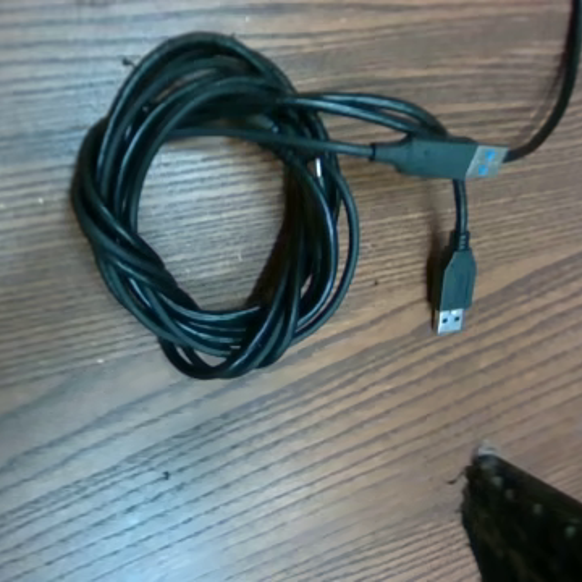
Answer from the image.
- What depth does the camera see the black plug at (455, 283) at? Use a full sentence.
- From the lens, the black plug at (455, 283) is about 9.2 inches away.
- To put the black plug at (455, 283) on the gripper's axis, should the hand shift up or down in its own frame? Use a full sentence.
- In the gripper's frame, pointing straight at the black plug at (455, 283) requires the gripper to move down.
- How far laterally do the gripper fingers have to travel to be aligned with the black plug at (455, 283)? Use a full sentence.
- Centering the tool tip on the black plug at (455, 283) calls for a sideways translation of 4.1 inches right.
